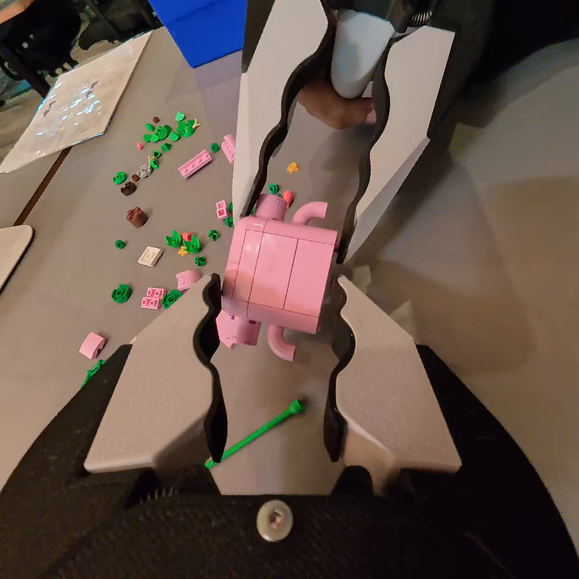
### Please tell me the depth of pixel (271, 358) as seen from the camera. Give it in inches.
7.0 inches

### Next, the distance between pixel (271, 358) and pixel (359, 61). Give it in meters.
0.162 meters

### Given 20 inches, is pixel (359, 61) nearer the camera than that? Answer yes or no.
yes

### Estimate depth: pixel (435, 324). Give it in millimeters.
161 millimeters

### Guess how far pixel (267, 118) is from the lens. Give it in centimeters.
14.0 centimeters

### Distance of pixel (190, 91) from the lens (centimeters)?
39.7 centimeters

